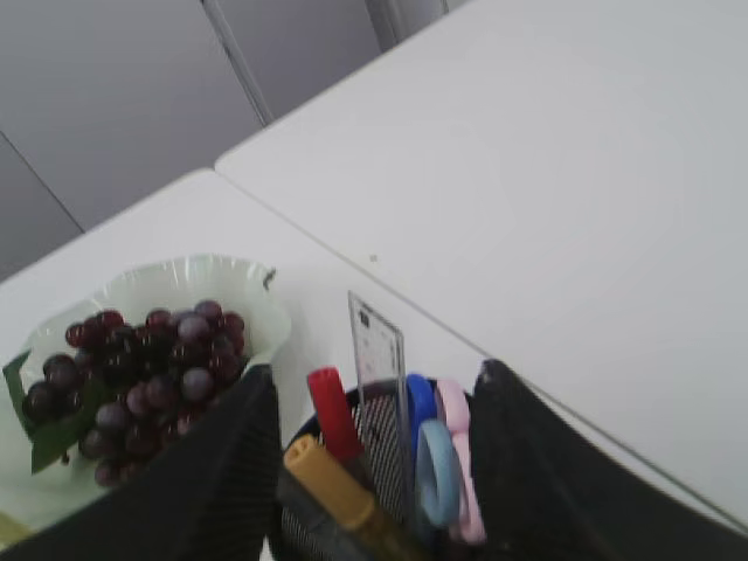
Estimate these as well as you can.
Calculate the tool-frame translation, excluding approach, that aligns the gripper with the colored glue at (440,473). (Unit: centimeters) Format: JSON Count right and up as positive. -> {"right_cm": 2.0, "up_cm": -4.9}
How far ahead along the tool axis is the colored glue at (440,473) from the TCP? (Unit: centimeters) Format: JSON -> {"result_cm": 2.2}
